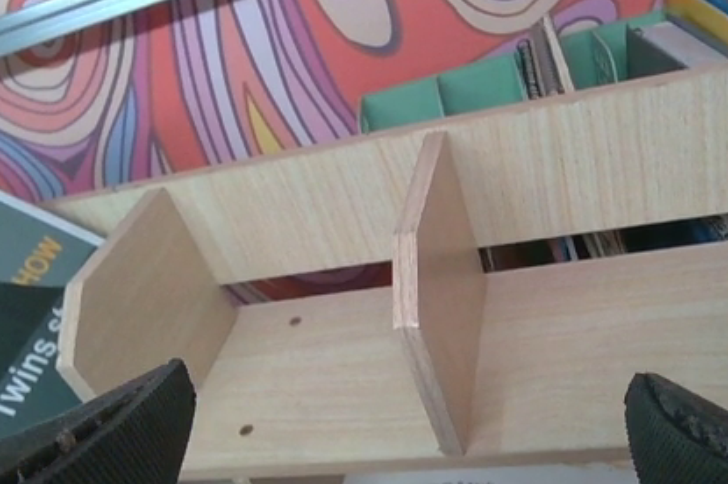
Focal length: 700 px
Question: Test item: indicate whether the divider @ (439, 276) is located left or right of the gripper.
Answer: right

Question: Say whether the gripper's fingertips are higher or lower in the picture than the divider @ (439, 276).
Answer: lower

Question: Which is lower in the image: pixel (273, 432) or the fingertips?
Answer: pixel (273, 432)

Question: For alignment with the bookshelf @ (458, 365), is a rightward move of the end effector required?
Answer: yes

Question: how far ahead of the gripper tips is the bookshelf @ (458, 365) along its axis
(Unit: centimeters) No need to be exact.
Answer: around 12 centimeters

